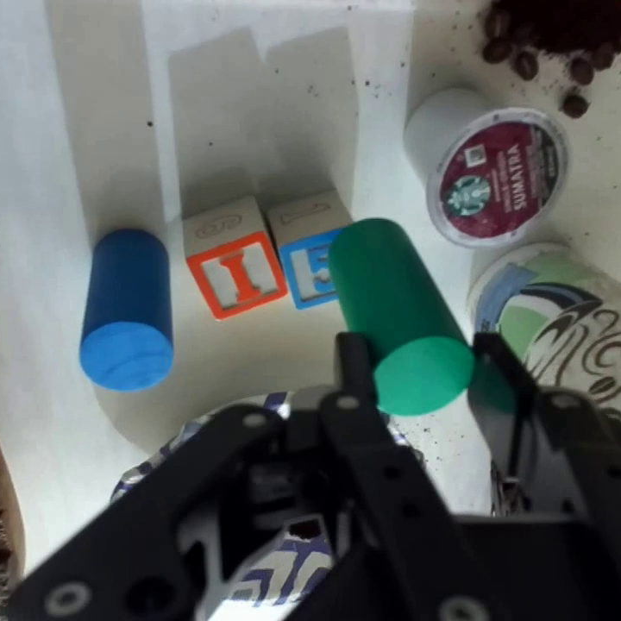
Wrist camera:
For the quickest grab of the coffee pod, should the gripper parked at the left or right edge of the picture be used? right
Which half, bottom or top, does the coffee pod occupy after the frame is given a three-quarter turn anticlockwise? bottom
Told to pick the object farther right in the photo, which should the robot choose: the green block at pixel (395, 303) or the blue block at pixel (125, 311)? the green block
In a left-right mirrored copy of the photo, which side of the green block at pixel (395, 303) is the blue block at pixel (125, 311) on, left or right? right
